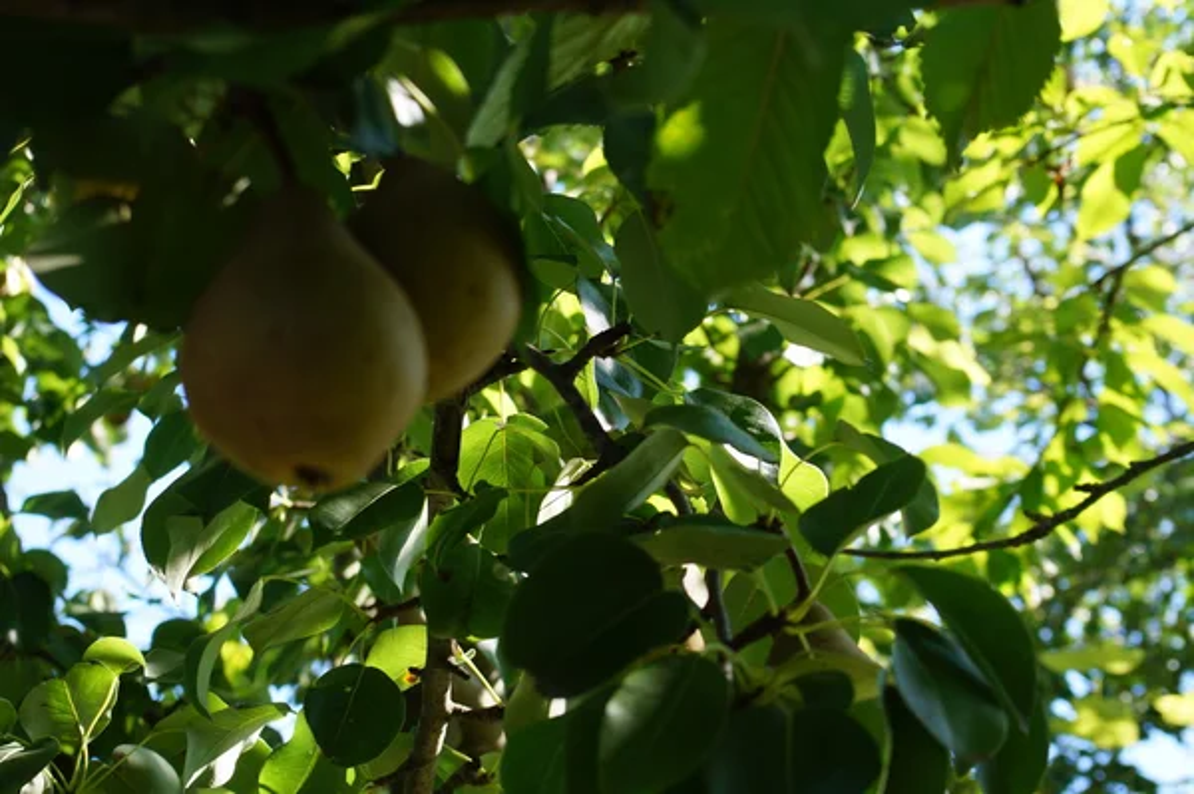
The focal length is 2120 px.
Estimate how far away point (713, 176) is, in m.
0.64
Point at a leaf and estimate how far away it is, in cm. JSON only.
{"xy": [751, 148], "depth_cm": 63.9}
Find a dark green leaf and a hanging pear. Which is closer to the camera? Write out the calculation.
Dark green leaf: at (590, 613), depth ≈ 66.3 cm
Hanging pear: at (303, 351), depth ≈ 57.0 cm
Compare the depths: 57.0 < 66.3
Answer: hanging pear
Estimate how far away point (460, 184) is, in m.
0.65
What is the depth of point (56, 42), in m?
0.57
